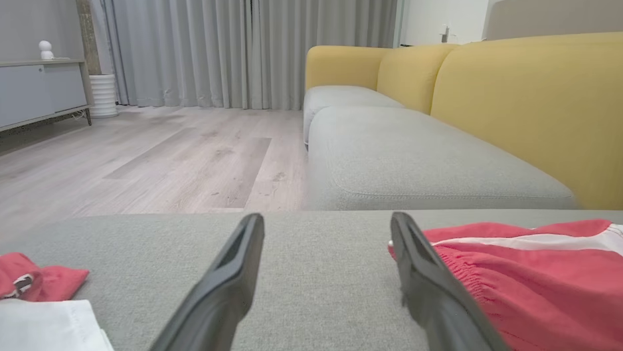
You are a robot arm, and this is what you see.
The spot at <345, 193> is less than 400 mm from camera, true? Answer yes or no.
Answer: no
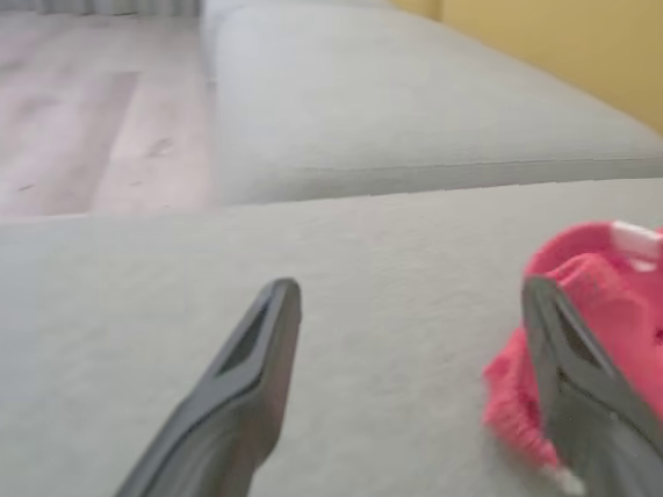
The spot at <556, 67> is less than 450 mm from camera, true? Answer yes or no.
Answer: no
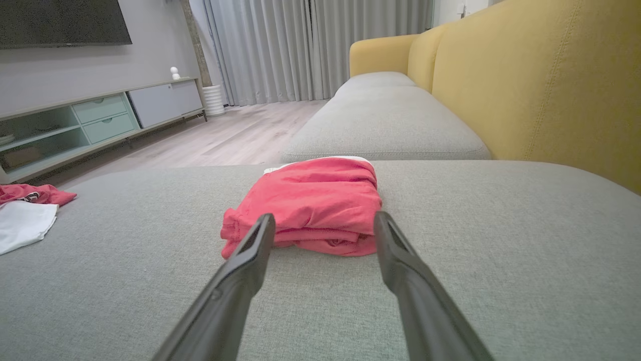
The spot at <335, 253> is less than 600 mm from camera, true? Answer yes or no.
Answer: yes
